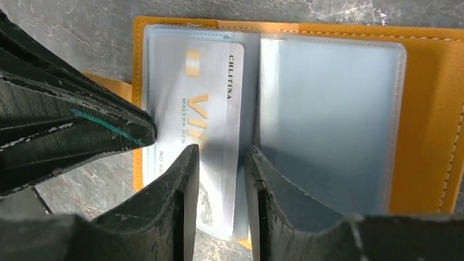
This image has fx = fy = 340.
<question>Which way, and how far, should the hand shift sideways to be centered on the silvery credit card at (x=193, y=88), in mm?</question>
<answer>left 12 mm</answer>
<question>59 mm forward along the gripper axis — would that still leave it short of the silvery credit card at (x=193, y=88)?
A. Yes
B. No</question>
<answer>B</answer>
